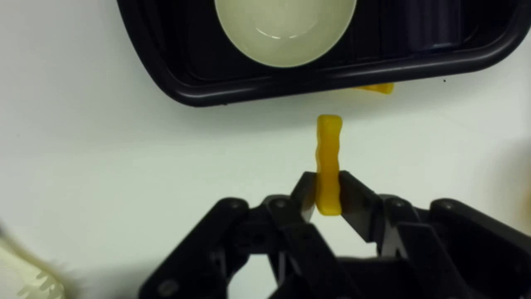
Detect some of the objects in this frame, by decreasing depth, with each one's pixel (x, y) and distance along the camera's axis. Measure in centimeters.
black plastic tray: [183, 45], 22.2 cm
yellow plastic piece: [386, 88], 20.8 cm
white bowl: [274, 33], 20.7 cm

